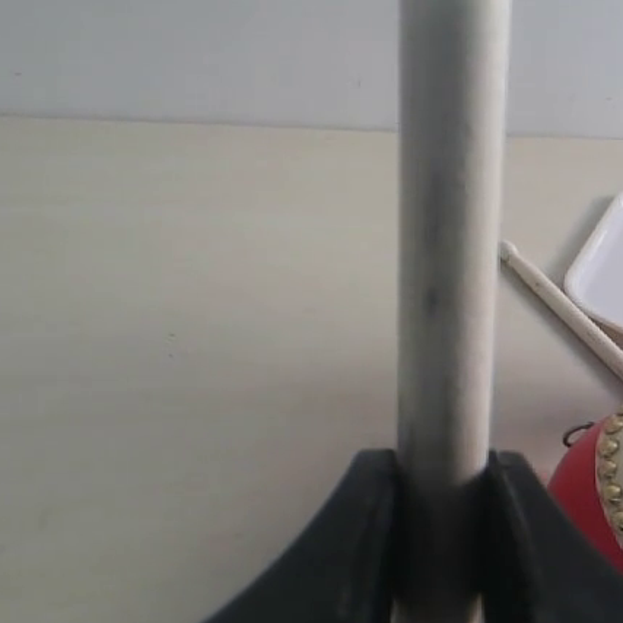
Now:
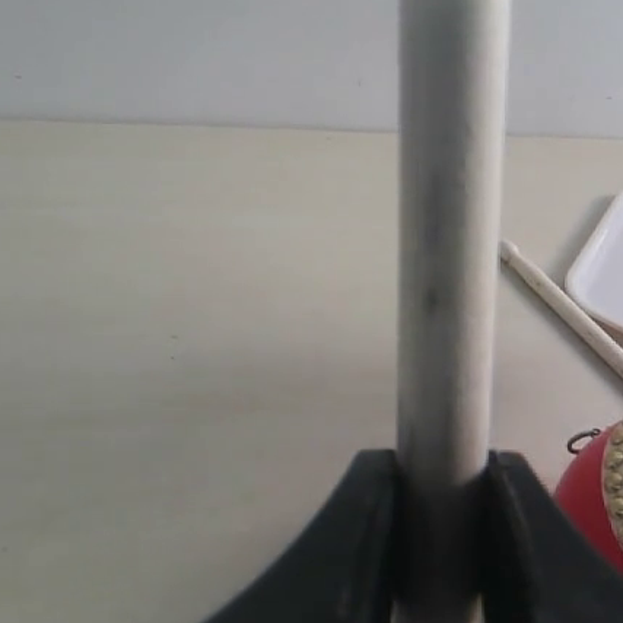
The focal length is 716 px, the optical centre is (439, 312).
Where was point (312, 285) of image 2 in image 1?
[313, 283]
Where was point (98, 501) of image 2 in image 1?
[101, 492]
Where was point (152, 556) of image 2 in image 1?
[154, 546]
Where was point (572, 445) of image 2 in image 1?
[568, 439]
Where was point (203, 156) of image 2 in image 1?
[206, 158]
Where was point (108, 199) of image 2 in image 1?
[113, 199]
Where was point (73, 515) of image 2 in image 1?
[77, 506]
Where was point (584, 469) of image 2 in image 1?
[578, 458]
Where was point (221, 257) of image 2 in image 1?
[223, 256]
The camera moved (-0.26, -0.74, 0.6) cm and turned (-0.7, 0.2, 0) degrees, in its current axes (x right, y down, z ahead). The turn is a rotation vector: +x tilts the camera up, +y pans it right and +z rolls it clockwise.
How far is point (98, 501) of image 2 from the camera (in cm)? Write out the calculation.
In image 1: (101, 492)
Lens distortion: small
Without the rotation = (101, 492) rotated by (0.7, -0.2, 0) degrees = (99, 483)
Disparity in y = 483 - 501 = -18 px
Pixels from centre = 483 - 312 = 171 px
Depth = (focal length * move down - pixels from centre * move ahead) / disparity = (716 * (-0.74) - 171 * 0.6) / (-18) = (-529.84 - 102.6) / (-18) = -632.44 / (-18) = 35.1 cm
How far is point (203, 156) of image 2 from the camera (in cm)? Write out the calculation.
In image 1: (206, 158)
Lens distortion: small
Without the rotation = (206, 158) rotated by (0.7, -0.2, 0) degrees = (203, 149)
Disparity in y = 149 - 156 = -7 px, too small to triangulate
Estimated depth ~ 56.0 cm
